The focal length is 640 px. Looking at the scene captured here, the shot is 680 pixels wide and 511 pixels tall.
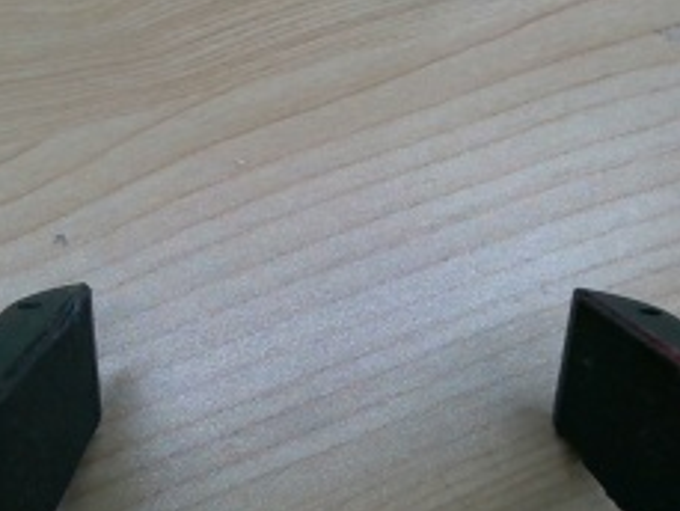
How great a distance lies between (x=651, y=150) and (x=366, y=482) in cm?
9.3

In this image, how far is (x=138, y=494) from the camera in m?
0.09

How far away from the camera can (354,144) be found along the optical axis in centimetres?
13.4

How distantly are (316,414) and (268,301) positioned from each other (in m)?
0.02

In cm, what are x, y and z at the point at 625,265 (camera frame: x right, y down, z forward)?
(5.2, 0.2, 12.5)

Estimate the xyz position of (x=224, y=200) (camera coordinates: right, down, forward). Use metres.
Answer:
(-0.023, -0.011, 0.124)

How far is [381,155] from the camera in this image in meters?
0.13

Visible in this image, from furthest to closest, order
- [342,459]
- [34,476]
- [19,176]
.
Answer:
1. [19,176]
2. [342,459]
3. [34,476]

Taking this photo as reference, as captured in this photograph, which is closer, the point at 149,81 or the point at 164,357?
the point at 164,357

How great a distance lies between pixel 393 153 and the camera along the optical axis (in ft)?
0.44

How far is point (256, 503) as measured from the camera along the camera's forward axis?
0.311 ft

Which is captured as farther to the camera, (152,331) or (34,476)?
(152,331)

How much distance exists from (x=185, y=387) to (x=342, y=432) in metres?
0.03

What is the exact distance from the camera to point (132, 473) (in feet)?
0.31

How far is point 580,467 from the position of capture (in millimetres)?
104

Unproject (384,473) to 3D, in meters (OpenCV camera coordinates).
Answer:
(0.007, 0.034, 0.100)

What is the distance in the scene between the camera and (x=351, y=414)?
0.10 m

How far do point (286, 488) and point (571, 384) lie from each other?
44 mm

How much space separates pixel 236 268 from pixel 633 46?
0.11 m

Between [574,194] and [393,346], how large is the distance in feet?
0.17

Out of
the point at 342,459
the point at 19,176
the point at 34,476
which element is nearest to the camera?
the point at 34,476

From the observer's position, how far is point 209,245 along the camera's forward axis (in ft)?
0.39
